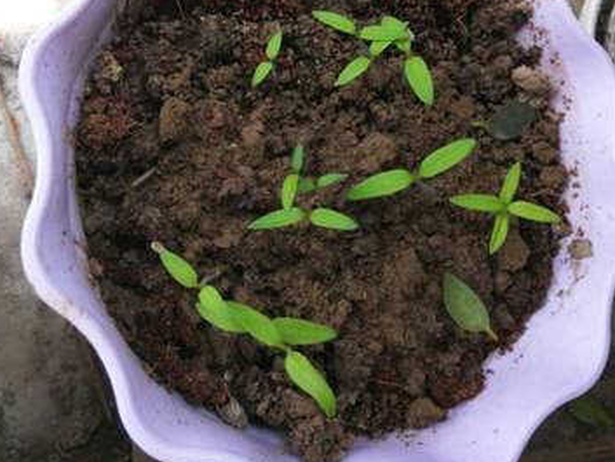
the seedling leaf at pixel 310,382 depth (from camera) (inches)	16.1
the seedling leaf at pixel 310,382 measured width (inches)	0.3
the seedling leaf at pixel 310,382 real-world length (inches)	0.9
